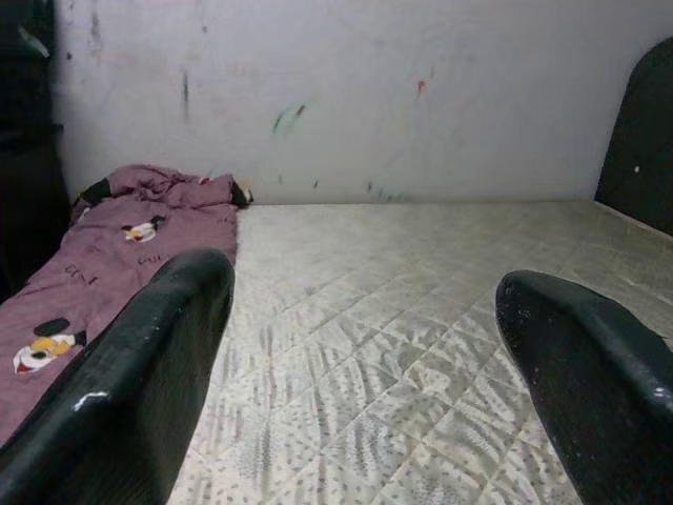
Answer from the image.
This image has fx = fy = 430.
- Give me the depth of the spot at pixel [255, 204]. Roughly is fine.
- The spot at pixel [255, 204] sits 142 centimeters from the camera.
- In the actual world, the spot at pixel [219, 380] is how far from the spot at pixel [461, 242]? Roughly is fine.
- Going straight from the spot at pixel [219, 380] to the spot at pixel [461, 242] covers 78 centimeters.
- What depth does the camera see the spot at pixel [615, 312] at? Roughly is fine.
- In this image, the depth of the spot at pixel [615, 312] is roughly 7 centimeters.
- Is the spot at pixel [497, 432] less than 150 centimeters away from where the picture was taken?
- yes
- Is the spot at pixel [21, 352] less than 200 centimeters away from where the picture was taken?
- yes
